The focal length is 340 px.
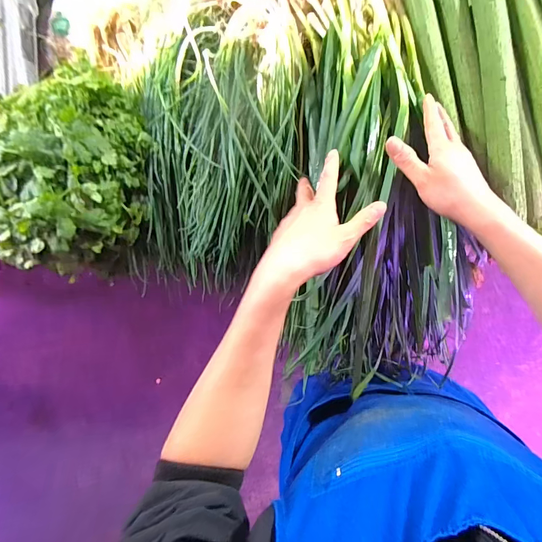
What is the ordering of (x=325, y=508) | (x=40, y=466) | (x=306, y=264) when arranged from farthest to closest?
(x=40, y=466) > (x=306, y=264) > (x=325, y=508)

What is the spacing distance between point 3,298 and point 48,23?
1.232m

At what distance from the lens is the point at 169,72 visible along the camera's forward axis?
0.469 m

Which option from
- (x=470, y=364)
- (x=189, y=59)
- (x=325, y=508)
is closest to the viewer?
(x=325, y=508)

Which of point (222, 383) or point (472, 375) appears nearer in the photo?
point (222, 383)

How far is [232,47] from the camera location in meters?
0.458

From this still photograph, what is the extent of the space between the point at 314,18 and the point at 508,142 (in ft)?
1.004

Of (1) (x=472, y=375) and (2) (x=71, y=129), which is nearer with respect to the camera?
(2) (x=71, y=129)

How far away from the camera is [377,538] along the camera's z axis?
0.219m

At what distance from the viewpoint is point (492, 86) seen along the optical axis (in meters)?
0.396

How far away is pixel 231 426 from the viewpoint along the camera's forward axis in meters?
0.341

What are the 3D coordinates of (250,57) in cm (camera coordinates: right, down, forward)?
(-2.5, -28.9, 45.6)

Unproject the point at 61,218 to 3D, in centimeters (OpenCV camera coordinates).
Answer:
(-24.6, -6.5, 44.1)

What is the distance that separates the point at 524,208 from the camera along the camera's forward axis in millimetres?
398

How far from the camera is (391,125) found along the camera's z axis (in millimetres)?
411

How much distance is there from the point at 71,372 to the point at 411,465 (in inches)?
61.03

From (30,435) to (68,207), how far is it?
1.461 meters

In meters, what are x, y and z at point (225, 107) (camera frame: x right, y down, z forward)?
(-0.053, -0.205, 0.429)

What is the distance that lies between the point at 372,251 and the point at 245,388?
0.677 ft

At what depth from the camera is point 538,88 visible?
1.276 feet

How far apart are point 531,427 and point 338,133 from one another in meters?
1.393

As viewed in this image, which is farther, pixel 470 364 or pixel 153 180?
pixel 470 364

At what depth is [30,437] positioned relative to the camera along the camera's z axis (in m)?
1.506
